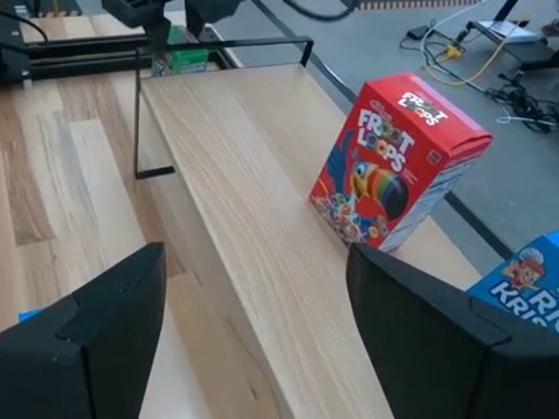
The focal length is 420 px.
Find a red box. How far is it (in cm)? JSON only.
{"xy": [410, 144], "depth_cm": 24.5}
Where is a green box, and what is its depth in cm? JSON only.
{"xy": [180, 62], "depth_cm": 50.8}
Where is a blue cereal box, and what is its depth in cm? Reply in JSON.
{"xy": [558, 285], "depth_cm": 19.4}
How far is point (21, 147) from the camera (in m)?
0.527
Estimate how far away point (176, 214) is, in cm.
50.2
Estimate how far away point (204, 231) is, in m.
0.318
